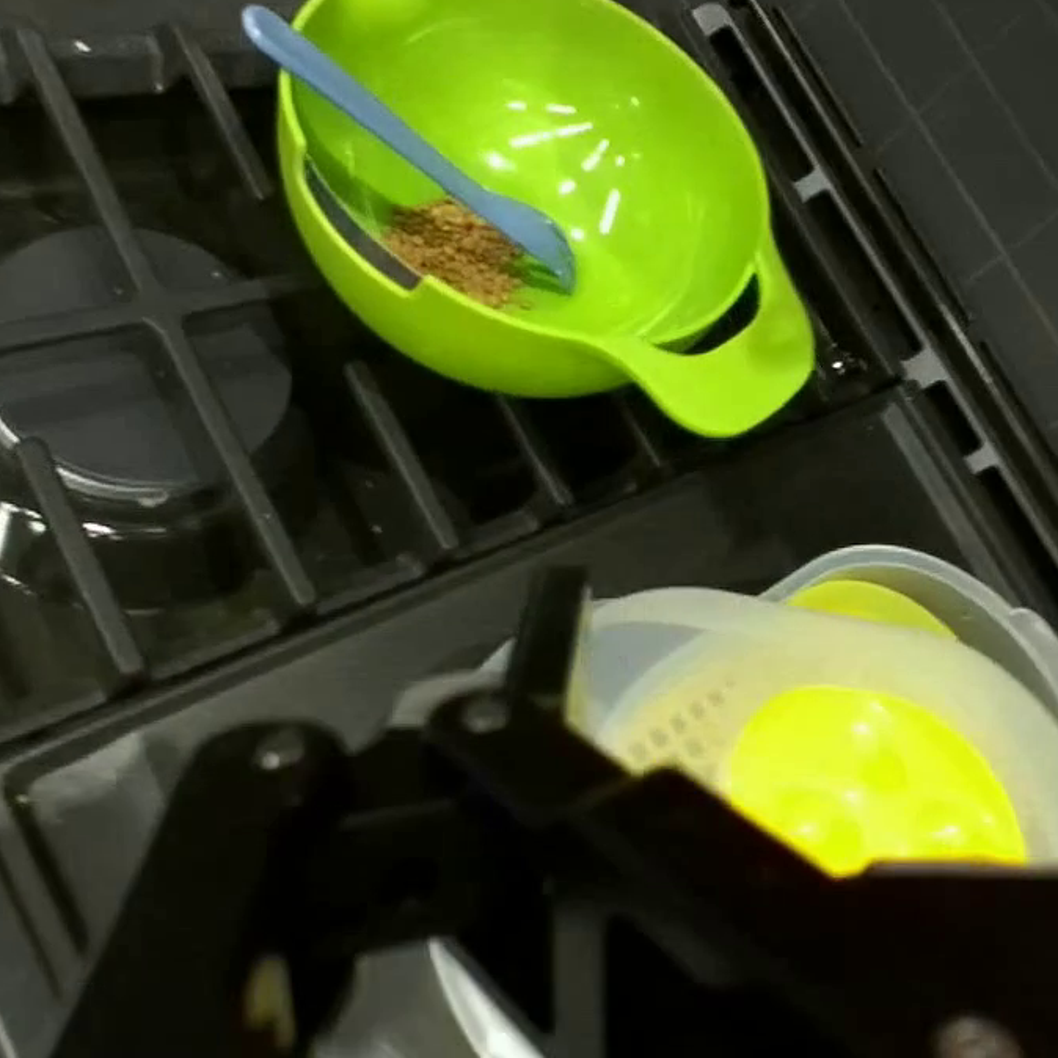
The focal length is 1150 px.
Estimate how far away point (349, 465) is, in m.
0.456
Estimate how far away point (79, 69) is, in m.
0.444
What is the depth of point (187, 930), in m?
0.085
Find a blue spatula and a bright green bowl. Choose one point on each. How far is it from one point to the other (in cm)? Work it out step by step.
Blue spatula: pixel (397, 131), depth ~ 41.8 cm
Bright green bowl: pixel (631, 131), depth ~ 48.2 cm
Offset in the image plane ~ 8.4 cm
Depth offset = 48.2 - 41.8 = 6.4 cm
Total distance = sqrt(offset in the image plane**2 + depth offset**2) = sqrt(8.4**2 + 6.4**2) = 10.6 cm
